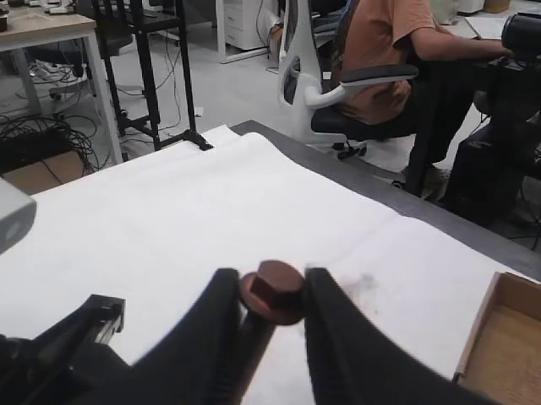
Input: The surface at (387, 117) is how far from the camera, in centimetres? No need to be exact. Say it as you would aloud.
Output: One hundred forty-seven centimetres
Input: Which has the larger depth value, the surface at (86, 159) or the surface at (218, 94)?
Output: The surface at (218, 94)
Input: What's the depth of the surface at (100, 103) in this frame, in centimetres? No need to be exact. Say it as you would aloud.
Output: One hundred seventy-five centimetres
Input: distance camera the surface at (450, 382)
[centimetres] No need to be exact. Say it as you would aloud.
Output: Seven centimetres
Input: Depth estimate for the surface at (416, 227), please. [centimetres] No need to be exact. Say it as you would aloud.
Output: Fifty-six centimetres
Input: The surface at (215, 341) is how far from the camera, in centimetres? No need to be exact. Say it as you would aloud.
Output: Eight centimetres
